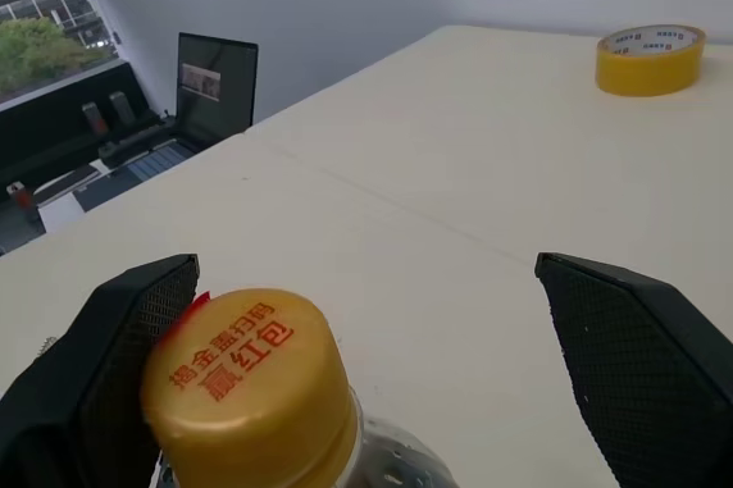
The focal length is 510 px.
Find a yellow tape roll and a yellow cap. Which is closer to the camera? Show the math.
Yellow tape roll: at (651, 60), depth ~ 45.4 cm
Yellow cap: at (250, 413), depth ~ 6.4 cm
Compare the depths: 6.4 < 45.4
Closer to the camera: yellow cap
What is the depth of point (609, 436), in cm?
7.8
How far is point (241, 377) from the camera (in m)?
0.068
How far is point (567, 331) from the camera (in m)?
0.092
